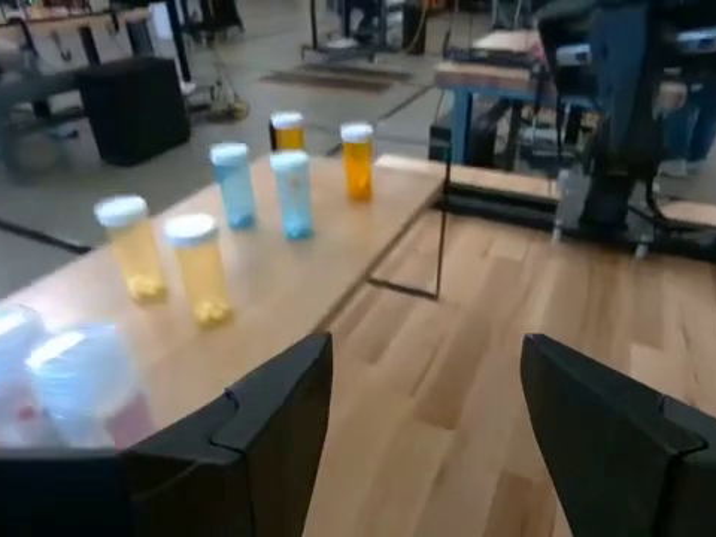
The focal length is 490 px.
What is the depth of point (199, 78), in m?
4.083
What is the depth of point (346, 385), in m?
0.438
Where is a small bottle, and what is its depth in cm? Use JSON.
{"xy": [123, 209], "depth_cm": 27.8}
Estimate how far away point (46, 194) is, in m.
2.662
